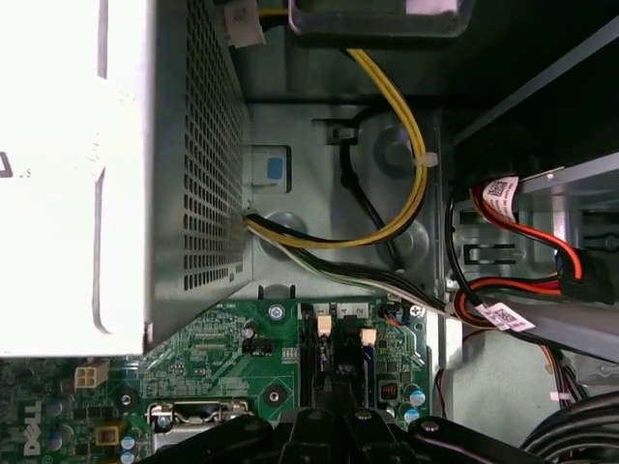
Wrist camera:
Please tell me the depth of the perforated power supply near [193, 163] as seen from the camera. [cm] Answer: ~8.7 centimetres.
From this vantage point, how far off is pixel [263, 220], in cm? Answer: ~18.5 centimetres.
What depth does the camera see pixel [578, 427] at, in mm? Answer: ~146 millimetres.
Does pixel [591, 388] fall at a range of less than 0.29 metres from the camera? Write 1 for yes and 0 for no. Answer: 1
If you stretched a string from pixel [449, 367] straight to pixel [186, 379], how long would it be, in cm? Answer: ~13.9 centimetres.
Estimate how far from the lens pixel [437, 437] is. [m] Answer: ~0.095 metres.
